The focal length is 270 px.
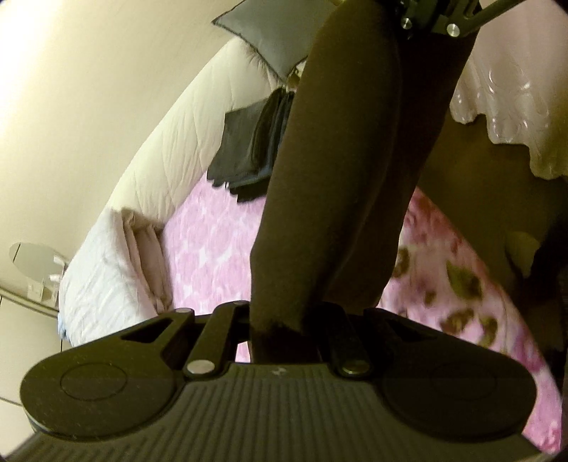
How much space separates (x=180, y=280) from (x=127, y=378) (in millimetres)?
909

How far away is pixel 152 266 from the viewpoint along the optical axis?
0.92 meters

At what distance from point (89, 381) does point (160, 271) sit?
0.98m

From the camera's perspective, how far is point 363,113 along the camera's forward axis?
0.09 meters

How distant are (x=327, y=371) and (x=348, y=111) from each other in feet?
0.28

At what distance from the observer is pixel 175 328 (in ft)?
0.25

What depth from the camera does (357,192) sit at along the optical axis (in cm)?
9.3

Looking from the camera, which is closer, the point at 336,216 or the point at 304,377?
the point at 304,377

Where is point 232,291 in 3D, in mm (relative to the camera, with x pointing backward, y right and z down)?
(-724, -147, 159)

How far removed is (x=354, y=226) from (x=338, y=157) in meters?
0.03

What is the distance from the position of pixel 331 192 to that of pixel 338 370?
5.9cm

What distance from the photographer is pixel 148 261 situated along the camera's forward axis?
0.93 metres

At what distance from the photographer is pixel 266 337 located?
0.322 feet

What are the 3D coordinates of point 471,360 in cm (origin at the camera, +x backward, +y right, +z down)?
(-5.4, 5.3, 3.5)

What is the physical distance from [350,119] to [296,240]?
0.05 m

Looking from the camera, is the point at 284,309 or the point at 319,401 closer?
the point at 319,401

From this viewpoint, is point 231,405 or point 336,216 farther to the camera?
point 336,216

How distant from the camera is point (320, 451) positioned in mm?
37

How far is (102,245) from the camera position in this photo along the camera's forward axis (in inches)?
31.96

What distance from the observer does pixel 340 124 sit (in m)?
0.09

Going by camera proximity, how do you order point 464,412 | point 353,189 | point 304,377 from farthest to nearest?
point 353,189
point 304,377
point 464,412

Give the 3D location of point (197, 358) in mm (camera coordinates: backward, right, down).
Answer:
(-64, -24, 34)

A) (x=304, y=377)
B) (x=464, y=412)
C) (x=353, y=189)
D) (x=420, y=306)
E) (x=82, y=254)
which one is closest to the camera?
(x=464, y=412)
